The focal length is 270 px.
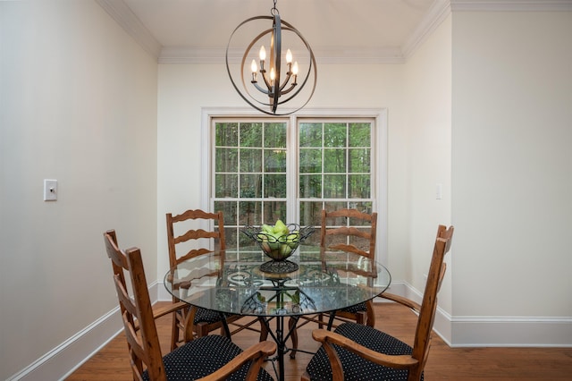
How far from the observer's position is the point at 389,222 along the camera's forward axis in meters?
3.16

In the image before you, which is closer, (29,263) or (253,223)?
(29,263)

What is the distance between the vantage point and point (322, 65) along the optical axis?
3170 millimetres

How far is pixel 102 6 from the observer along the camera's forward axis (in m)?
2.25

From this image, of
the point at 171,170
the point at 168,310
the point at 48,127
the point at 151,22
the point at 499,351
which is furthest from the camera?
the point at 171,170

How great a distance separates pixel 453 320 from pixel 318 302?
1.70 m

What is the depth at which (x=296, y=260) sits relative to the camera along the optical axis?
193 centimetres

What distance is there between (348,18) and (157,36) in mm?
1970

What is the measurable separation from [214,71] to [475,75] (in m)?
2.59

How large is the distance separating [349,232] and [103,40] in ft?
8.43

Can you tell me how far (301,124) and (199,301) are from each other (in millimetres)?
2470

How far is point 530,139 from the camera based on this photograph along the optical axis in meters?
2.23

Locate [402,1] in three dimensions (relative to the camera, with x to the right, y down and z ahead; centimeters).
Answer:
(100, -162, 235)

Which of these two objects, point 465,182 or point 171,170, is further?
point 171,170

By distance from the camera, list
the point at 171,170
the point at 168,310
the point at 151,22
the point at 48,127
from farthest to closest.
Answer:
the point at 171,170 → the point at 151,22 → the point at 48,127 → the point at 168,310

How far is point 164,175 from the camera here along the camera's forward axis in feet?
10.4

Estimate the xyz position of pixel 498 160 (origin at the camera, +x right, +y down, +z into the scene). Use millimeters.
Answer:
(1737, -245, 2242)

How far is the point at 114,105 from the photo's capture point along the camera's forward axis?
2.44 m

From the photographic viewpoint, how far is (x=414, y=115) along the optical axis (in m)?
2.96

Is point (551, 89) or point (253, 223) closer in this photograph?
point (551, 89)

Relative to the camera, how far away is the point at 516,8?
87.7 inches

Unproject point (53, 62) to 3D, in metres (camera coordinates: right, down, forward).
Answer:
(-1.54, -0.85, 1.81)

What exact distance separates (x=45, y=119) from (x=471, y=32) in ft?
10.6
